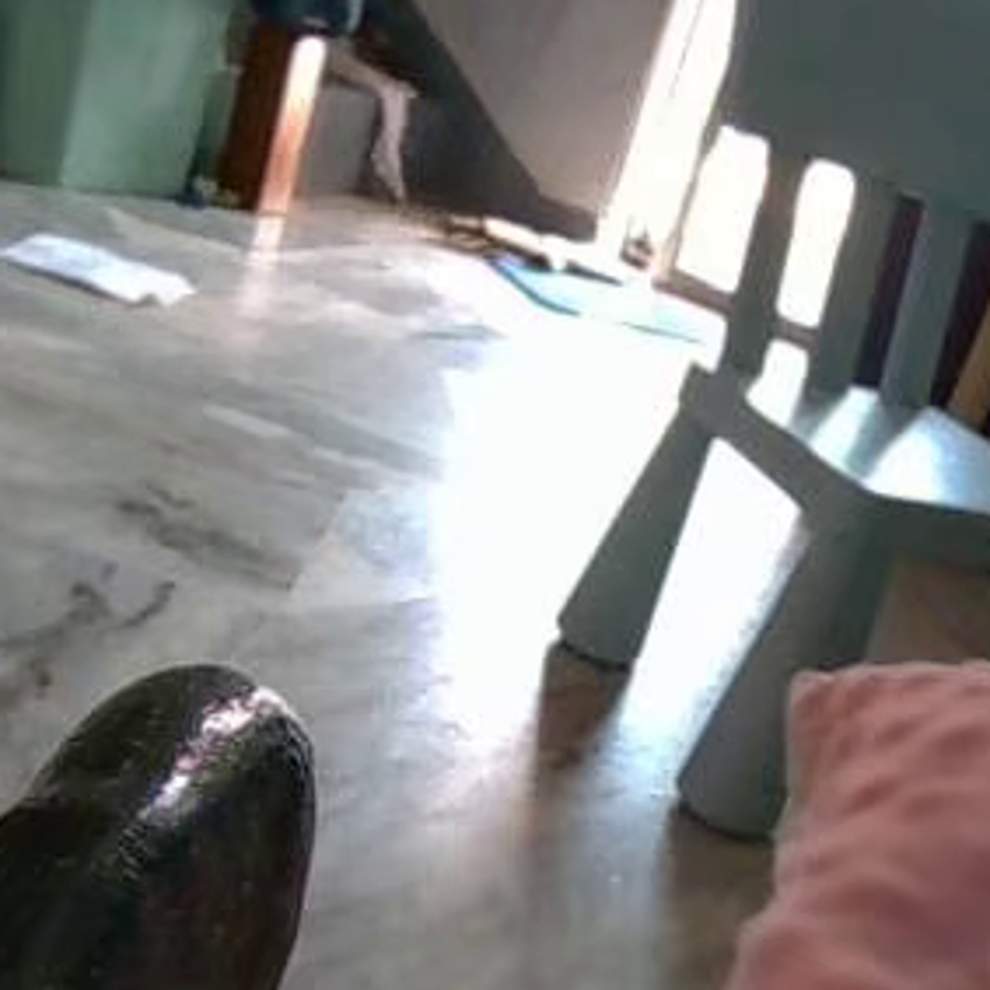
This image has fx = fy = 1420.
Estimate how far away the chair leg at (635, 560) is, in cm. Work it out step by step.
Real size ≈ 23.0 cm
Endpoints: (588, 655), (703, 426)
Size in pixels = √((703 - 588)² + (655 - 426)²) = 256 px
Depth = focal length × real size / size in pixels = 1420 × 23.0 / 256 = 127.6 cm
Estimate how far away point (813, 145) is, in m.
1.164
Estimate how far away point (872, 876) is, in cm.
21.8
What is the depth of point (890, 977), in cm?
19.1
